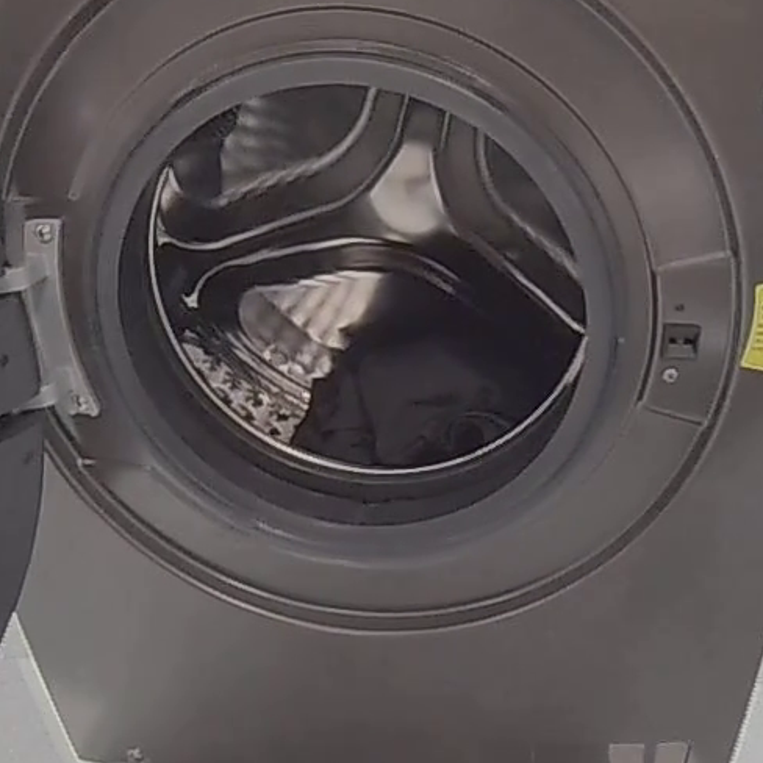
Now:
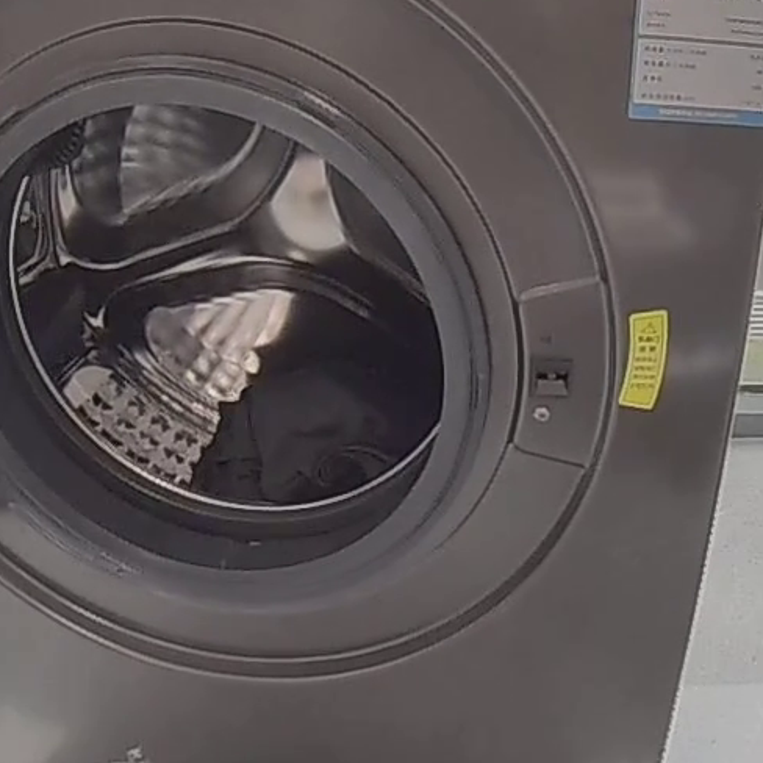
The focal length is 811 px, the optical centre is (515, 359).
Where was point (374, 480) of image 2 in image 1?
[496, 441]
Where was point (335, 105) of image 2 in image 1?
[502, 90]
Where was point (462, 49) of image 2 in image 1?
[623, 45]
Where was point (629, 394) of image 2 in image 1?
[750, 357]
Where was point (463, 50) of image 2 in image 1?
[625, 46]
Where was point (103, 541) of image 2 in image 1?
[239, 500]
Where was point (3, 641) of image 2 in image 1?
[121, 602]
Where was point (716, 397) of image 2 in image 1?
out of view
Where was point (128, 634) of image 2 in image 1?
[252, 591]
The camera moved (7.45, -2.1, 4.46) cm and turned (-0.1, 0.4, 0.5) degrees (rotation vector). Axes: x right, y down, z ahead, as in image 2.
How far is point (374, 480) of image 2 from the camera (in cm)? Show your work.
Same point in image 1: (496, 441)
Lens distortion: small
Corrected for the turn = (496, 441) rotated by (0.1, -0.4, -0.5) degrees = (491, 440)
Parallax in x = 491 - 374 = 117 px
Pixels from centre = 491 - 515 = -24 px
Depth = (focal length * move right - pixels from centre * move ahead) / parallax = (811 * 7.45 - (-24) * 4.46) / 117 = (6041.95 - (-107.04)) / 117 = 6148.99 / 117 = 52.6 cm
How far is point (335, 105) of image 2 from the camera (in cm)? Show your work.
Same point in image 1: (502, 90)
Lens distortion: too large to triangulate
Estimated depth ≈ 36.2 cm
